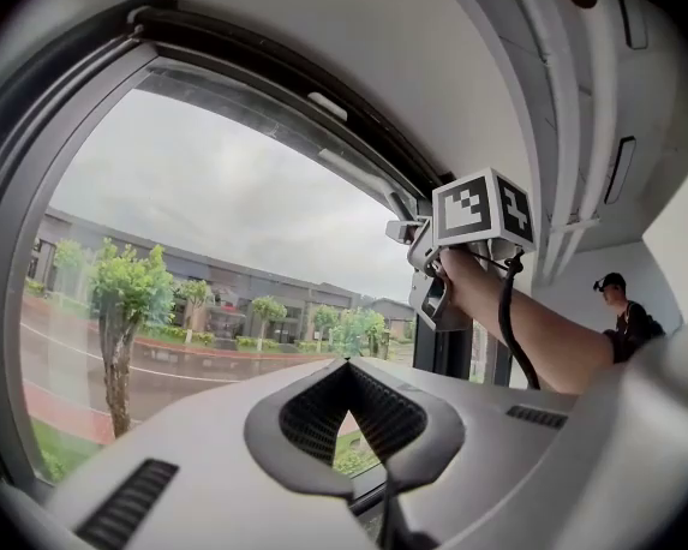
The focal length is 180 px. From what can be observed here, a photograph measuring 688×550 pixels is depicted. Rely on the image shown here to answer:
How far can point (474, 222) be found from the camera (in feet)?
0.411

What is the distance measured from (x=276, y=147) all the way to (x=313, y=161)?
0.260ft

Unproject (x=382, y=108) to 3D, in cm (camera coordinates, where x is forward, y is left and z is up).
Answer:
(35.4, -9.6, 42.1)

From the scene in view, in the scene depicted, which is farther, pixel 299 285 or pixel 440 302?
pixel 299 285

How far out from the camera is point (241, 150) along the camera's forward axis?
0.247 m

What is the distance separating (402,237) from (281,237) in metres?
0.194

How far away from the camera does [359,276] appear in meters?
0.388

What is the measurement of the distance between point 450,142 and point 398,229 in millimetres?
434

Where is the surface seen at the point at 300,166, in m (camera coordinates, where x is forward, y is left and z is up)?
(0.313, 0.084, 0.210)

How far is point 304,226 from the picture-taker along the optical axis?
0.319 m

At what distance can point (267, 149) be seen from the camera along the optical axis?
0.899ft

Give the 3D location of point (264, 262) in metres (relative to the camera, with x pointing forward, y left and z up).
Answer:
(0.274, 0.126, 0.020)

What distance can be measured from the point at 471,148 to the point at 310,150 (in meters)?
0.483

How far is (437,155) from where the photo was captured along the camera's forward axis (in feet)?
1.542

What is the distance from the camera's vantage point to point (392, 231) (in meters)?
0.269

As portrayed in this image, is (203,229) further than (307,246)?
No

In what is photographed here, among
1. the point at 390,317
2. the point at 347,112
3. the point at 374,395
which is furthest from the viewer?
the point at 390,317

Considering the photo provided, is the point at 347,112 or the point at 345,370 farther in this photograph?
the point at 347,112

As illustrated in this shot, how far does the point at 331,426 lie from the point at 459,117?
2.083 feet

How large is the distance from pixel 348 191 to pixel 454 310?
0.320 meters

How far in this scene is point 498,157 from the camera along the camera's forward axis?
40.9 centimetres

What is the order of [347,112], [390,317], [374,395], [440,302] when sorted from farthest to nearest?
1. [390,317]
2. [347,112]
3. [440,302]
4. [374,395]

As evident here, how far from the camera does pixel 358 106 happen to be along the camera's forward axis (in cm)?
25.4
